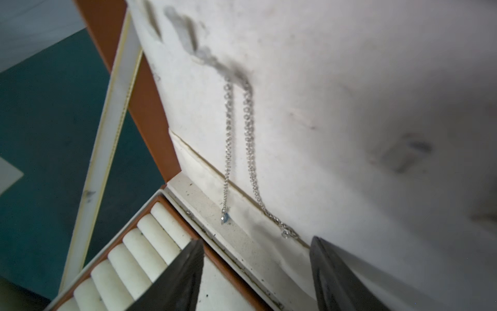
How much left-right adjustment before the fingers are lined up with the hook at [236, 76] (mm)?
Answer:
6 mm to the left
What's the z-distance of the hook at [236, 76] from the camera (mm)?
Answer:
62 mm
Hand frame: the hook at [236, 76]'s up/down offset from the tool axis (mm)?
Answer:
83 mm up
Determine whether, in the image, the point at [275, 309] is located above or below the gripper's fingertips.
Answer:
below
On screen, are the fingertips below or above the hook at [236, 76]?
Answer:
below
